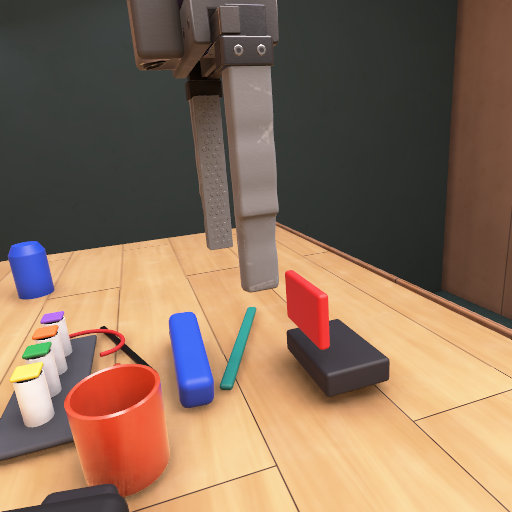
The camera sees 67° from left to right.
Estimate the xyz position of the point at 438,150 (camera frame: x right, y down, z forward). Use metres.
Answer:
(1.118, -0.646, 2.377)

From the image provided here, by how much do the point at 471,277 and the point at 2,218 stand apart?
2595mm

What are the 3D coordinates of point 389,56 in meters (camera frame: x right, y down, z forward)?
(0.734, -1.097, 2.133)

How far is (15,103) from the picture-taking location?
1668 mm

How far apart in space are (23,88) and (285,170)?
49.85 inches

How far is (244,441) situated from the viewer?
36.5 cm

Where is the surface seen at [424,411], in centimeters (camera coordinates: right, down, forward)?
(16.7, 15.4, 38.5)

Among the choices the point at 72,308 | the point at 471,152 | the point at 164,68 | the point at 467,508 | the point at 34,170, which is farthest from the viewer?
the point at 471,152

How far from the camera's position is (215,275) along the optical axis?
84.3 cm

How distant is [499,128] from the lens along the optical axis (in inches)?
81.87

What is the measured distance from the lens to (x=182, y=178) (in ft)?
6.42

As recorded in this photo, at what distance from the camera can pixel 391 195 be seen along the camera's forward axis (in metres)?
2.35

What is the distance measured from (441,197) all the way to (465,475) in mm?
2447

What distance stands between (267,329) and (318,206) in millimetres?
1723

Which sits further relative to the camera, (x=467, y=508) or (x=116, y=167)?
(x=116, y=167)

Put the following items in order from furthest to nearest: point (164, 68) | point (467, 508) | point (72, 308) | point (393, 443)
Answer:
point (72, 308) → point (393, 443) → point (467, 508) → point (164, 68)

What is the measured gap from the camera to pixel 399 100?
87.23 inches

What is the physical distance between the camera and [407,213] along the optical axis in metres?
2.42

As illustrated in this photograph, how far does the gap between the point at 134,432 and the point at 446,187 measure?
2587mm

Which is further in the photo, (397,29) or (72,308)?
(397,29)

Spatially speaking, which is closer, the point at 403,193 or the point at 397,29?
the point at 397,29

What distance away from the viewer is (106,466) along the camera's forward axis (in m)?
0.30

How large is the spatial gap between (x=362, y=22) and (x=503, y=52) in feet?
2.41
